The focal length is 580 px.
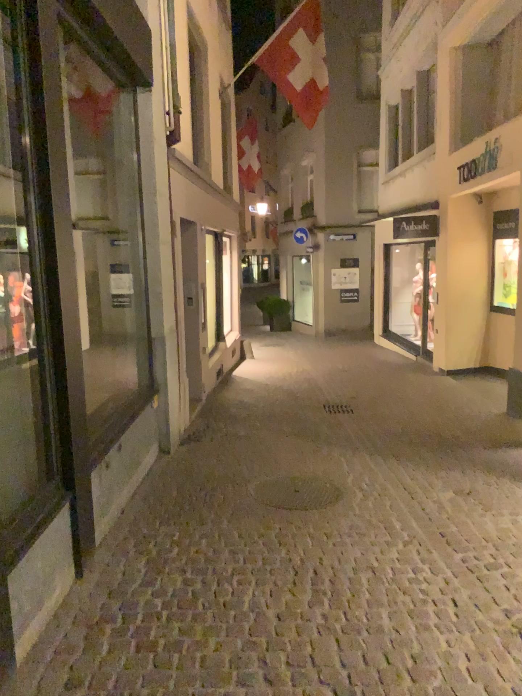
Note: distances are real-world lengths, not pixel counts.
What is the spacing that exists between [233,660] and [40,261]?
198 cm

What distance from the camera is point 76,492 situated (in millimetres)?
2969

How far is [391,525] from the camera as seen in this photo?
3727 mm

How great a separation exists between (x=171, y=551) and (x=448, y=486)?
219cm

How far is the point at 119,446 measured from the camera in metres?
4.05

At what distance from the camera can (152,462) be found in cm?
494

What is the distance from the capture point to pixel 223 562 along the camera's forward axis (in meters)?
3.21

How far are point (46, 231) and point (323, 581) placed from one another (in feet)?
7.34

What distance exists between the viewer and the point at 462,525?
369 cm

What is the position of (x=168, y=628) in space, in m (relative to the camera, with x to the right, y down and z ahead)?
(-0.41, 1.28, 2.59)

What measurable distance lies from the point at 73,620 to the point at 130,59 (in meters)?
3.63

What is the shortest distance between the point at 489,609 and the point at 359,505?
138 cm

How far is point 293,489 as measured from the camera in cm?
435

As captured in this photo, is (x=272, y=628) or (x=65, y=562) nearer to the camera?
(x=272, y=628)

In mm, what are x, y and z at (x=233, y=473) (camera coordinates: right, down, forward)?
(-213, 1086, 4754)

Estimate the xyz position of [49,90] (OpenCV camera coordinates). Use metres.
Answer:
(-0.99, -1.18, 2.73)

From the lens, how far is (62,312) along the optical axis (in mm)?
2844

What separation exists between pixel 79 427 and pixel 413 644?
185cm

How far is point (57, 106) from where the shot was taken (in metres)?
2.78
